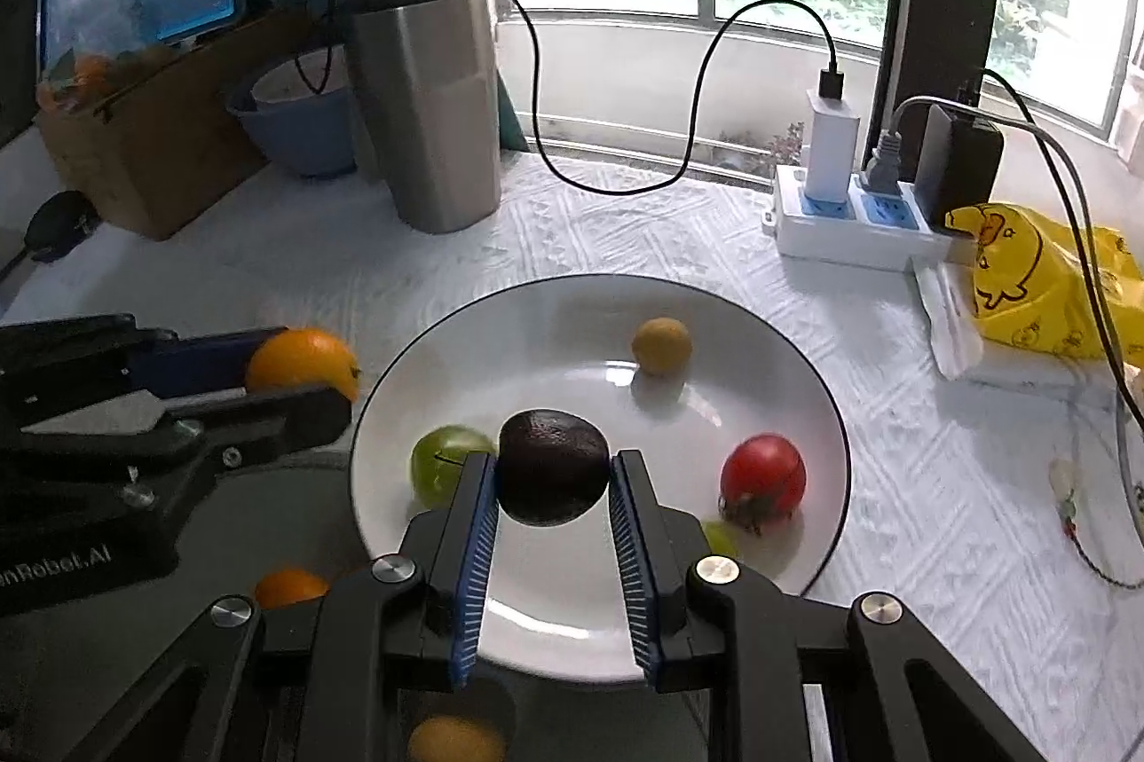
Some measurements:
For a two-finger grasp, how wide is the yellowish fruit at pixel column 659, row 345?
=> Approx. 2.5 centimeters
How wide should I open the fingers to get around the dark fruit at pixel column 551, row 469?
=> Approx. 2.4 centimeters
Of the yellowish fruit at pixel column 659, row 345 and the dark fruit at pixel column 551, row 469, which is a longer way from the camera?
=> The yellowish fruit
